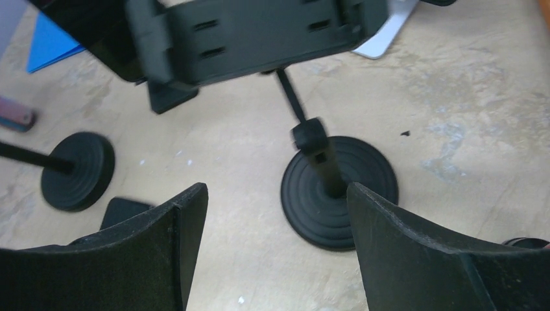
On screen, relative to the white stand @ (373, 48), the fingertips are lower.
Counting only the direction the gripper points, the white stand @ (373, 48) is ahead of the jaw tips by 206 mm.
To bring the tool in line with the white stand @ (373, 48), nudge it right.
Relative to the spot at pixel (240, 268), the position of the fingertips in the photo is higher.
